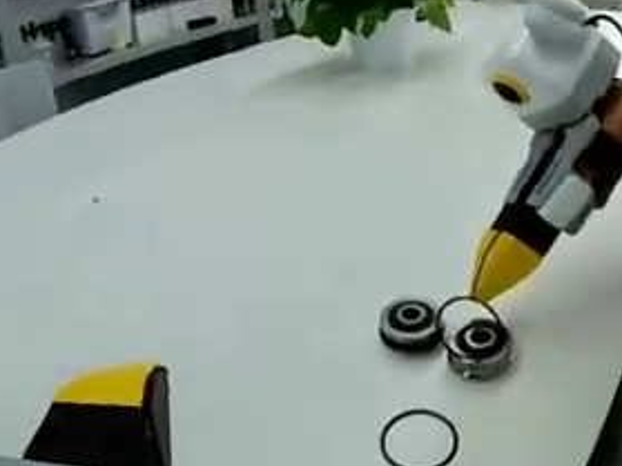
**Question:** Tell me the distance from the viewpoint to pixel x=389, y=288. [metres]
**Answer:** The depth is 0.363m.

**Question:** Tell me the distance from the viewpoint to pixel x=139, y=299. [metres]
**Answer:** The depth is 0.395m.

**Question:** Tell me the distance from the viewpoint to pixel x=540, y=369. [metres]
**Answer:** The depth is 0.265m.

**Question:** Tell me the distance from the viewpoint to pixel x=253, y=389. [metres]
**Answer:** The depth is 0.299m.

**Question:** Tell me the distance from the viewpoint to pixel x=92, y=195. [metres]
**Answer:** The depth is 0.595m.

**Question:** Tell me the distance from the viewpoint to pixel x=380, y=458. [metres]
**Answer:** The depth is 0.241m.

**Question:** How far is pixel x=253, y=389 to pixel x=380, y=458 in metres?
**Answer:** They're about 0.096m apart.

